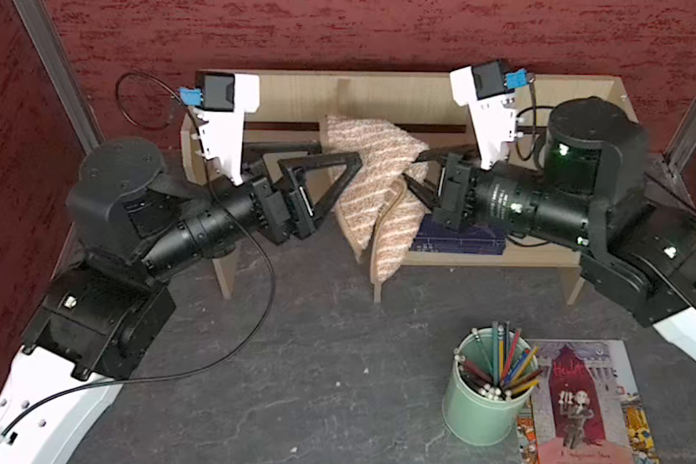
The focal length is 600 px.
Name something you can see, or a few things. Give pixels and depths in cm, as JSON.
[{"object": "mint green pencil cup", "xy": [492, 371], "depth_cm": 82.9}, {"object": "bundle of coloured pencils", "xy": [501, 371], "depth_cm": 82.5}]
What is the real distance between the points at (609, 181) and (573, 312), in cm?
62.3
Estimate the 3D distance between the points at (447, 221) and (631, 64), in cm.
76.9
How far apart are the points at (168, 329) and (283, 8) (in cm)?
56.3
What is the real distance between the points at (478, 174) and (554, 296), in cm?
57.7
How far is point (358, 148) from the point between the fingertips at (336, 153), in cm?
2.4
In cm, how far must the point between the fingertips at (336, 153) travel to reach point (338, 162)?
4.9
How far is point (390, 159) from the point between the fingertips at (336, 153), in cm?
5.2
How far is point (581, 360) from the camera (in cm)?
93.8
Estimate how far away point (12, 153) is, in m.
0.976
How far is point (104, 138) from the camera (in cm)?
123.9
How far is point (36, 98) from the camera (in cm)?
105.1
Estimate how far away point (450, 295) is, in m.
1.033
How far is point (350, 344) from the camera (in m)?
0.967
